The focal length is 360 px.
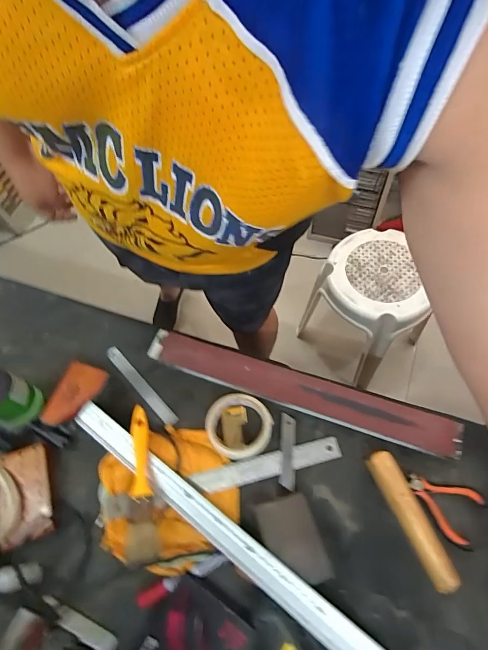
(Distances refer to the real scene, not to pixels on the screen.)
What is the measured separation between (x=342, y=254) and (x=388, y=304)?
20.3 cm

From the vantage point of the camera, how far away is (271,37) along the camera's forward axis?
172 millimetres

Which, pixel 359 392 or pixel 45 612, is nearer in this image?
pixel 45 612

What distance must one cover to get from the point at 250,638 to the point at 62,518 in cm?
29.4

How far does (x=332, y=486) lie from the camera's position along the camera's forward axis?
1.686ft

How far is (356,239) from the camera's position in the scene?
1.102 m

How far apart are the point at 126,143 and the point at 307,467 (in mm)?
464

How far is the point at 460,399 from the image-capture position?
111.5 centimetres

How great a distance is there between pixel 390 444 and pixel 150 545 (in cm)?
35.2

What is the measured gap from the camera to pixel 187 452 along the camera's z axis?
52.1 cm

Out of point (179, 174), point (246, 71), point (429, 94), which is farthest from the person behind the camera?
point (179, 174)

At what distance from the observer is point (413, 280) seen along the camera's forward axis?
1.007 metres

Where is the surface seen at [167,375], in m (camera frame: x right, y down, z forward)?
(-0.128, 0.086, 0.610)

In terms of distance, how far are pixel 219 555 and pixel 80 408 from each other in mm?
283

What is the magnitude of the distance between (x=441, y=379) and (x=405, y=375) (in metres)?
0.146

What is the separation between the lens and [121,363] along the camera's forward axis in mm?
625

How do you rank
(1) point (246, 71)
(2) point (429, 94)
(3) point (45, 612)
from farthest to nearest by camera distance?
(3) point (45, 612) > (1) point (246, 71) > (2) point (429, 94)

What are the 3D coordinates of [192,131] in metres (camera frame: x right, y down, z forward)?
(-0.035, -0.130, 0.245)

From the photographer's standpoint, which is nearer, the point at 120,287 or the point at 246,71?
the point at 246,71

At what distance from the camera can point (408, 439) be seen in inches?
20.68

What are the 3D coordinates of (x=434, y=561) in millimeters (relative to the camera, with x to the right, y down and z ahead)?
(234, 290, 441)

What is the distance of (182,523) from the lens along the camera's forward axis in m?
0.483

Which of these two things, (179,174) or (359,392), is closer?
(179,174)
